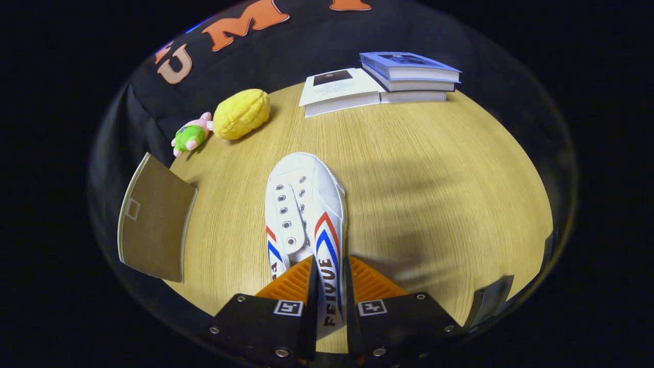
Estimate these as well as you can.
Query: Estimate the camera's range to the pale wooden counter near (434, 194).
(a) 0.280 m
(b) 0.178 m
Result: (b)
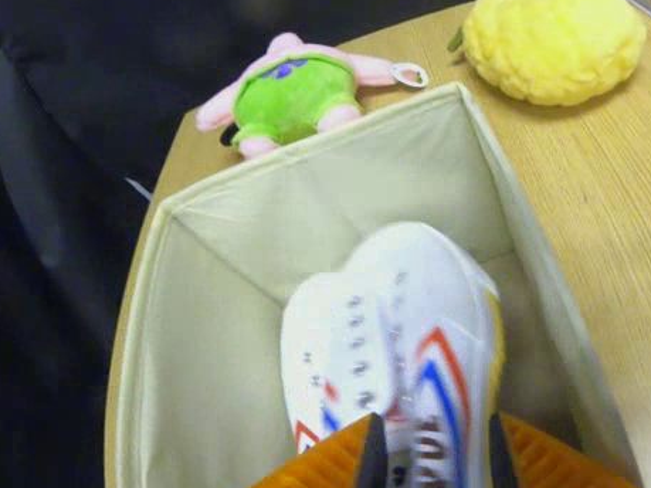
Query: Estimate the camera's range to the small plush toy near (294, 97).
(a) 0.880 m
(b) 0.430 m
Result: (b)
